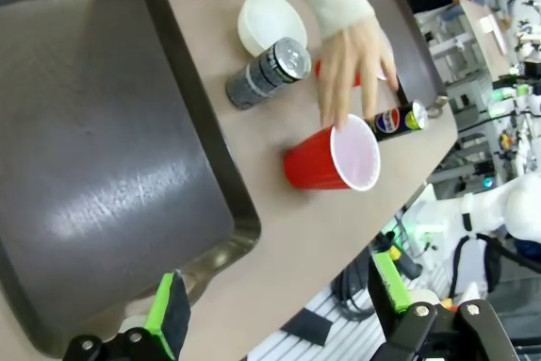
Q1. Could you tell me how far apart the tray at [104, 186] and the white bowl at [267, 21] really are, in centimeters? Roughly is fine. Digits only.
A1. 30

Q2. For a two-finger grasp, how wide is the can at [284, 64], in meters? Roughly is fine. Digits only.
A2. 0.04

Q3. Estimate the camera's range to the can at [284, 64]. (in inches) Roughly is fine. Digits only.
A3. 14

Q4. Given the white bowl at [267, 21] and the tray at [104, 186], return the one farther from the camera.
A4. white bowl

